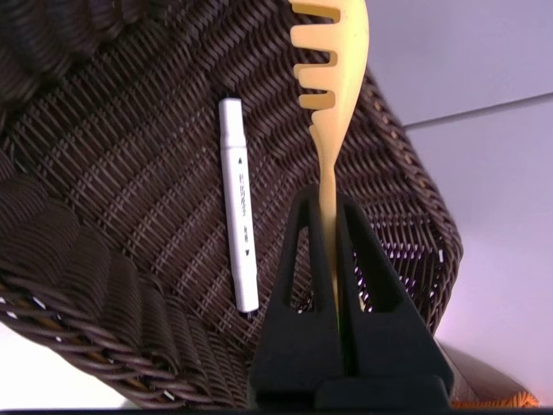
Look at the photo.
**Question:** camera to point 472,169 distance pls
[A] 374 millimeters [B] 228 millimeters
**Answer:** B

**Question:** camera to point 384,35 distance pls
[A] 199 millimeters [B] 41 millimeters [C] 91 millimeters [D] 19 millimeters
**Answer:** A

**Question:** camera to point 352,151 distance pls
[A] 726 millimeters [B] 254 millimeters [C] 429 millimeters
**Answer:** B

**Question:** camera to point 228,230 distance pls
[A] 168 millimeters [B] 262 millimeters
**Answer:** B

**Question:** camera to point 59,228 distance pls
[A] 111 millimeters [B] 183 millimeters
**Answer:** B

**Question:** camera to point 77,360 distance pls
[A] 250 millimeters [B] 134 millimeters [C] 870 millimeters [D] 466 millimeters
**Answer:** B

